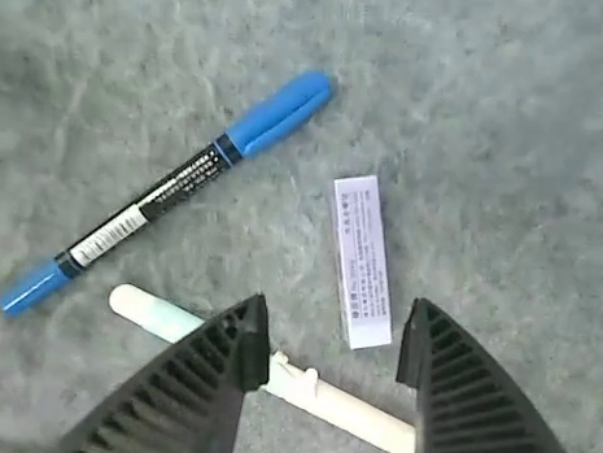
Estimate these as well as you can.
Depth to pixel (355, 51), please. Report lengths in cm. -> 22.1 cm
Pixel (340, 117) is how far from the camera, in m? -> 0.220 m
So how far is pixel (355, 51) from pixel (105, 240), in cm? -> 11.6 cm
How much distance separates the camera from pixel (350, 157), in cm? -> 22.0 cm
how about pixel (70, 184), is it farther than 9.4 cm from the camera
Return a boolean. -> true
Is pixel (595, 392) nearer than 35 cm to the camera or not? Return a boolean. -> true
